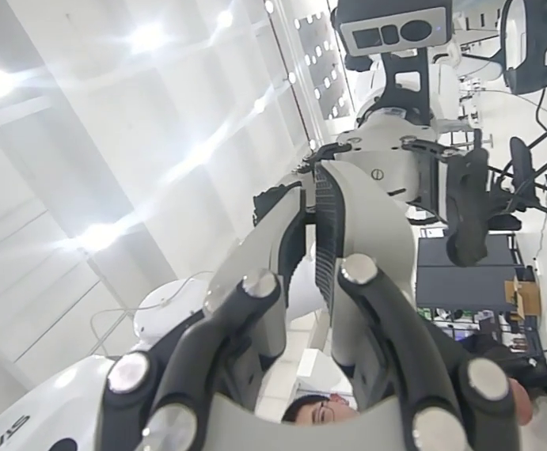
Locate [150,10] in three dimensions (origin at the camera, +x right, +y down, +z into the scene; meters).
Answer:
(-1.792, -3.213, 5.071)

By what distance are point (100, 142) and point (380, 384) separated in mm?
5290

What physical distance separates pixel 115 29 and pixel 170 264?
341.6 centimetres

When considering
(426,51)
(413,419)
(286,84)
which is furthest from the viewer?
(286,84)

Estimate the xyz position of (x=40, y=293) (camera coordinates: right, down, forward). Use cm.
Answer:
(-271.8, 76.0, 462.4)

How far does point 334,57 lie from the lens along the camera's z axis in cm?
641.2

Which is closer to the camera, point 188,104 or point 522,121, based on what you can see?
point 522,121

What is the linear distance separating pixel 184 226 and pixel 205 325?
18.974 feet

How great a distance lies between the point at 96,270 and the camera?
16.691 feet

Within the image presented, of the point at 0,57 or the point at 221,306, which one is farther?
the point at 0,57

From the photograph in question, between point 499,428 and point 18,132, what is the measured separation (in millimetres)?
5272

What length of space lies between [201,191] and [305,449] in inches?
234.58

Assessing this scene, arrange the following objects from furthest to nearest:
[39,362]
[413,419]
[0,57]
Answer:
1. [39,362]
2. [0,57]
3. [413,419]

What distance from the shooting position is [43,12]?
4244 mm

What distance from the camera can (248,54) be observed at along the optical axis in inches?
248.52

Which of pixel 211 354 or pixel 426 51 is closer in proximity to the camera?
pixel 211 354

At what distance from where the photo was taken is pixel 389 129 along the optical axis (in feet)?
0.784

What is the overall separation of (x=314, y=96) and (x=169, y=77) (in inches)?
113.28

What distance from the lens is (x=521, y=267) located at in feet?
12.920

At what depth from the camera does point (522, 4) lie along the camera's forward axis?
6.259 ft

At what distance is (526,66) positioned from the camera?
2.086 metres

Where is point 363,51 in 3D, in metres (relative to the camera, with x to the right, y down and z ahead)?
(0.059, -0.113, 0.211)

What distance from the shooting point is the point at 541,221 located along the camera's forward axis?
3432mm
